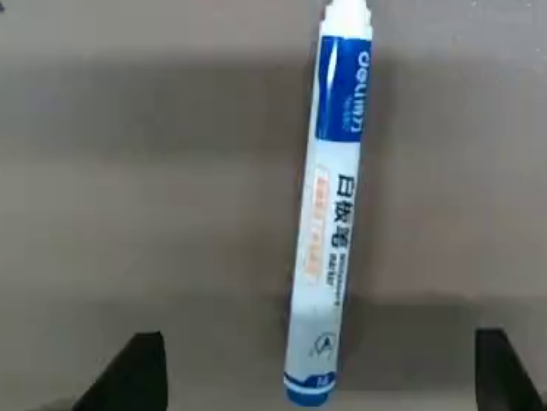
Prompt: the 3d offset from hand to the marker in hand frame
Tell me briefly.
Response: It's 0.2 centimeters right, 4.2 centimeters up and 0.8 centimeters forward.

